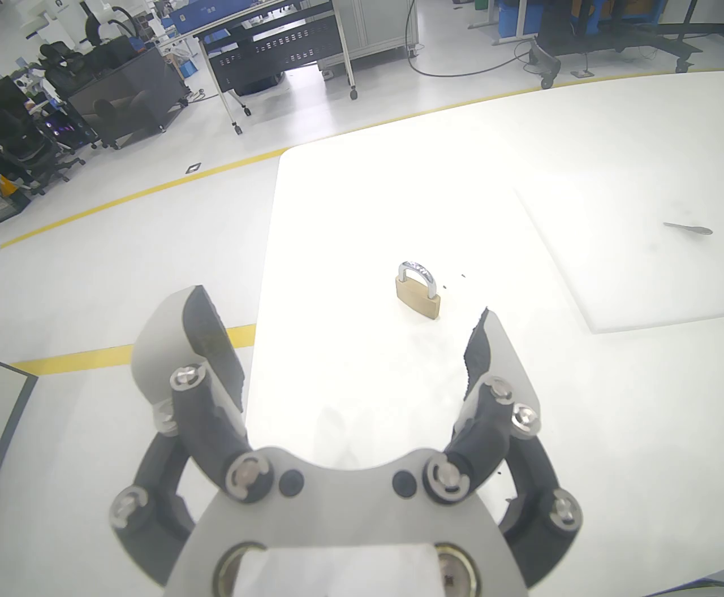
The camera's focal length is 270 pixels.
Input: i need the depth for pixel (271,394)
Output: 25.4 centimetres
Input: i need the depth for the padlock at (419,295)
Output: 24.8 centimetres
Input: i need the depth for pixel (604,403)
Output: 19.5 centimetres
